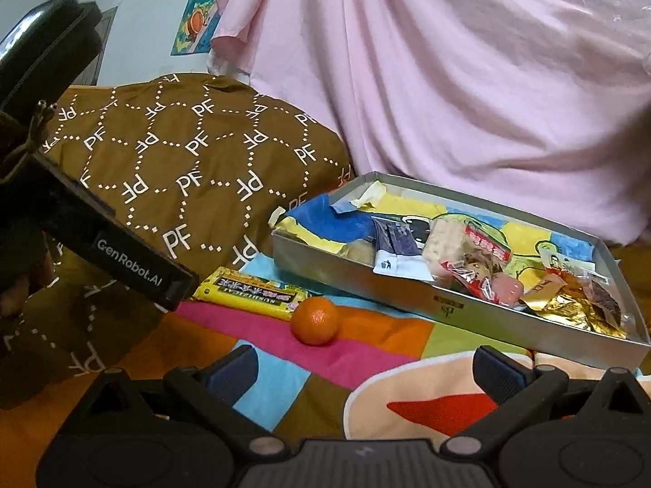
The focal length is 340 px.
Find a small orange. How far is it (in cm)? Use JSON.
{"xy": [315, 320], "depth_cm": 23.4}
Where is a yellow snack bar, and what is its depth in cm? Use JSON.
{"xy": [249, 293], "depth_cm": 28.0}
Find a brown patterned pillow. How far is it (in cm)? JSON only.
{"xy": [181, 165], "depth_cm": 34.3}
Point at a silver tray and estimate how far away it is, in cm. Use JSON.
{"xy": [499, 322], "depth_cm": 24.2}
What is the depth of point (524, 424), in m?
0.063
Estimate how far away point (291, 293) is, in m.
0.296
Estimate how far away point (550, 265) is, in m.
0.338
